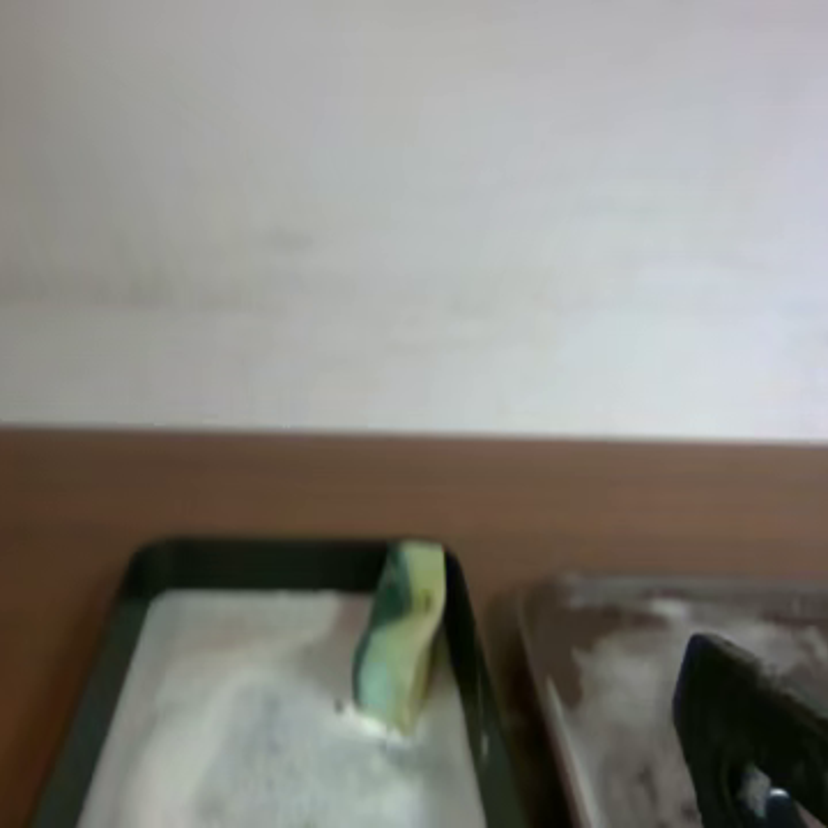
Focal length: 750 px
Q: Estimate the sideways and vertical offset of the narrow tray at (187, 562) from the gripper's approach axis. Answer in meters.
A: left by 0.076 m / down by 0.201 m
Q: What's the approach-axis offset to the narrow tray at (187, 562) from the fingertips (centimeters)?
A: 28.8 cm
